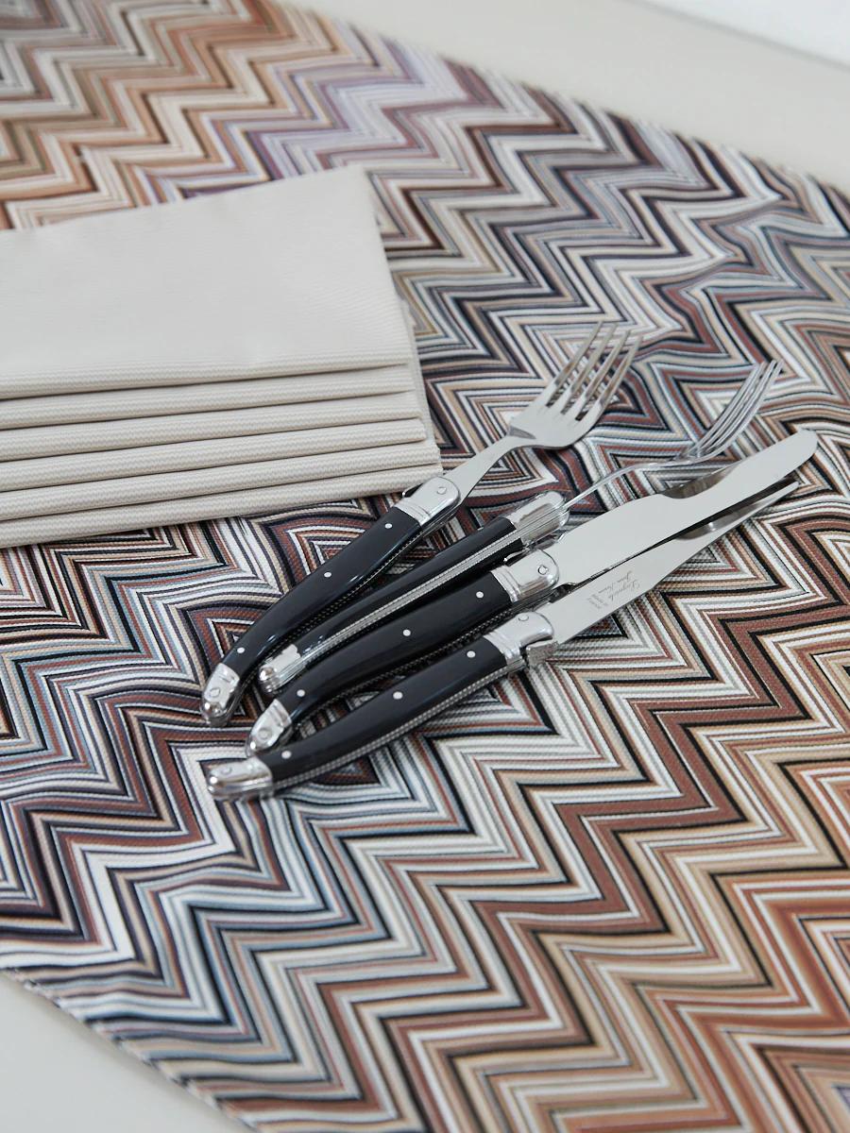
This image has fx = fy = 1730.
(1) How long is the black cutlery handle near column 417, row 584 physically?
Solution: 11.2 centimetres
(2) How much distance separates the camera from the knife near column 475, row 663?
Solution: 52.7 centimetres
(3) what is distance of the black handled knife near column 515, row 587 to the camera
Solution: 54.3 centimetres
